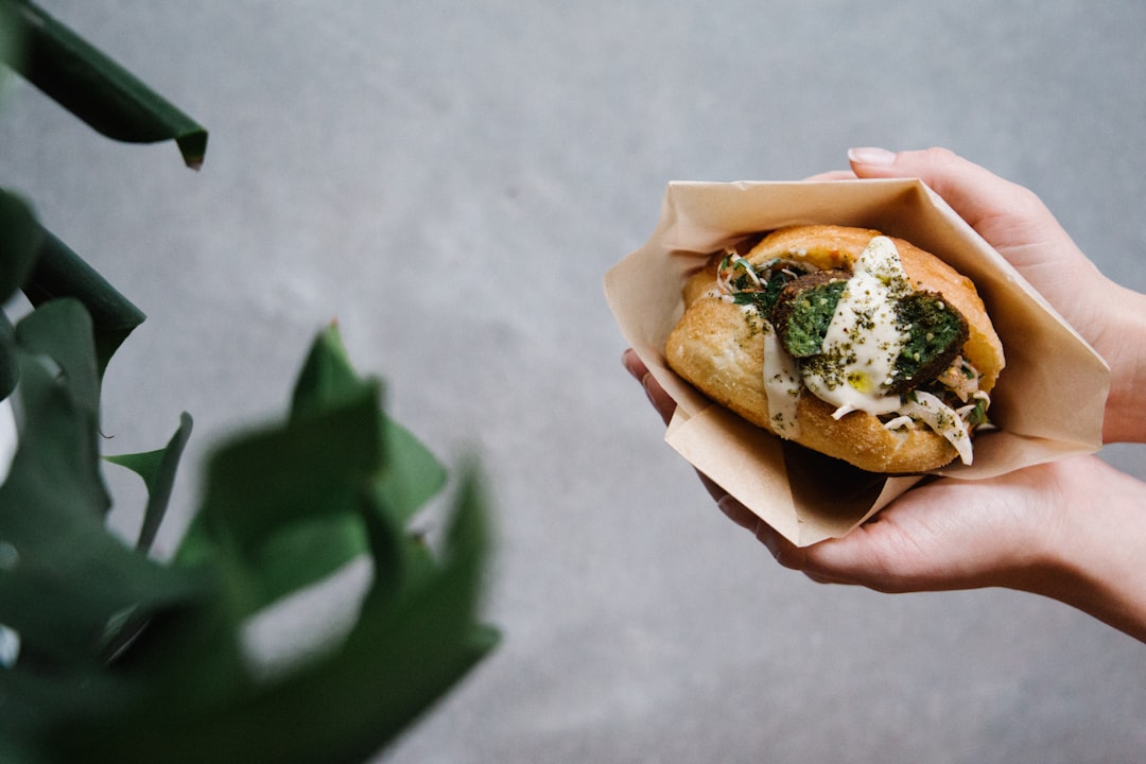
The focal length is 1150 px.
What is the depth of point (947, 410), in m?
0.41
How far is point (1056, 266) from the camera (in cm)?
45.5
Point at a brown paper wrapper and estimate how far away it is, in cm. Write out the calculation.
Pixel: (801, 475)
Edges: (605, 290), (1104, 406)
Size in pixels = sqrt((1104 - 605)^2 + (406 - 290)^2) = 512 px
Actual size: about 19.3 cm
Depth = focal length * actual size / size in pixels = 1150 * 19.3 / 512 = 43.3 cm
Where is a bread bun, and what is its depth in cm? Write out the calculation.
Pixel: (864, 400)
Edges: (686, 301), (988, 398)
Size in pixels = sqrt((988 - 686)^2 + (398 - 301)^2) = 317 px
Actual size: about 11.4 cm
Depth = focal length * actual size / size in pixels = 1150 * 11.4 / 317 = 41.4 cm
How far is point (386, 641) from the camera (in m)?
0.17
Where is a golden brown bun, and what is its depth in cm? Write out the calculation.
Pixel: (741, 349)
Edges: (676, 327), (997, 377)
Size in pixels = sqrt((997 - 676)^2 + (377 - 327)^2) = 325 px
Actual size: about 11.8 cm
Depth = focal length * actual size / size in pixels = 1150 * 11.8 / 325 = 41.8 cm
